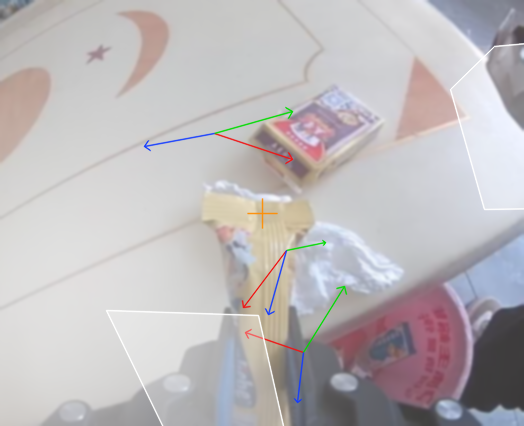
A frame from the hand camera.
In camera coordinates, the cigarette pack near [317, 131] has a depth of 27 cm.
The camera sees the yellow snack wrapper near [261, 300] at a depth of 10 cm.
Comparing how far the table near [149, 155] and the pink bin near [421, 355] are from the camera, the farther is the pink bin.
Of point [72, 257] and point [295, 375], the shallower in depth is point [295, 375].
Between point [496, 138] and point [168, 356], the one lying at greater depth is point [496, 138].
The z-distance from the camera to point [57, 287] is 26 cm.
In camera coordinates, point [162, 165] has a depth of 30 cm.
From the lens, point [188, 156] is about 30 cm away.
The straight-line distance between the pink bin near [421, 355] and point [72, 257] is 53 cm.
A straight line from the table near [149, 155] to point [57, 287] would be 15 cm long.
